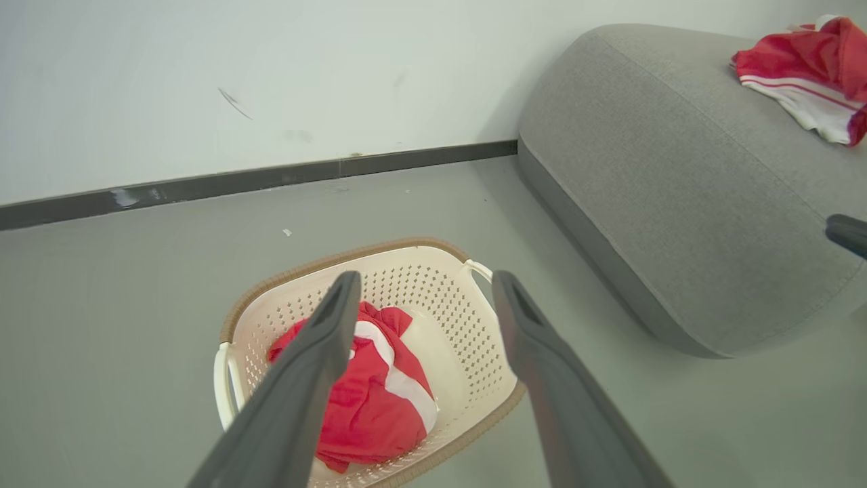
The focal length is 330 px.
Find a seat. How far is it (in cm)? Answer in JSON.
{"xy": [664, 169], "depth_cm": 45.4}
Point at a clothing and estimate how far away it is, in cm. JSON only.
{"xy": [378, 400], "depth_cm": 39.5}
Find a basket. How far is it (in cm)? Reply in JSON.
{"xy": [341, 261], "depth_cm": 37.9}
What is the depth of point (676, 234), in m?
0.458
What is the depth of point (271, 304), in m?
0.358
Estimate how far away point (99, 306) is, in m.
0.428
